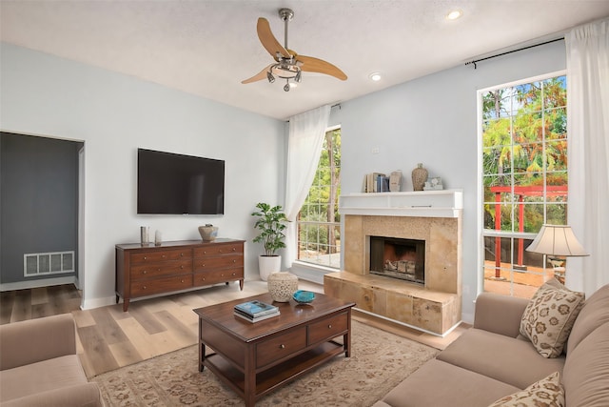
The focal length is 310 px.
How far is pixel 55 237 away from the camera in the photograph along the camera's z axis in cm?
486

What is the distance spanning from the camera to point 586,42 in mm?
2744

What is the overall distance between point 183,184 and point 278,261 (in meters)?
2.00

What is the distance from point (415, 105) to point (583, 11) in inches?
66.5

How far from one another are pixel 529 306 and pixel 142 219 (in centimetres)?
431

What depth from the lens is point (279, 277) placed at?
2539 millimetres

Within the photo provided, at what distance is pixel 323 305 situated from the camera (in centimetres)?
255

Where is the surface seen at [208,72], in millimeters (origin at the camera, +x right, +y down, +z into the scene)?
(-1189, -1621, 3908)

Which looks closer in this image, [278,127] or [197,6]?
[197,6]

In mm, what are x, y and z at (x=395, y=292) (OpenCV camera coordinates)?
(997, 971, 3449)

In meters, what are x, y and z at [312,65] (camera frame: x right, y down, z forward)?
(0.07, -1.17, 2.67)

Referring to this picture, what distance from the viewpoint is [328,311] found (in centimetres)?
241

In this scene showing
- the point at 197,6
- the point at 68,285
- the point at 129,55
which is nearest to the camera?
the point at 197,6

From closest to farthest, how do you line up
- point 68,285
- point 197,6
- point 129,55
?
1. point 197,6
2. point 129,55
3. point 68,285

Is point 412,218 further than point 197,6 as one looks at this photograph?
Yes

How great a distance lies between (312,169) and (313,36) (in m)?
2.49

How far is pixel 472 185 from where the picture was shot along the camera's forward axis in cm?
348

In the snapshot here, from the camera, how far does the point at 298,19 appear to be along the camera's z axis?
9.02 ft

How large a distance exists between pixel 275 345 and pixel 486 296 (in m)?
1.55

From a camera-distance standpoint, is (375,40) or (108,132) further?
(108,132)

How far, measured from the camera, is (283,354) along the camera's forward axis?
2121 millimetres

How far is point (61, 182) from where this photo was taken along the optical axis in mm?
4902

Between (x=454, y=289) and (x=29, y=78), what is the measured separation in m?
5.19
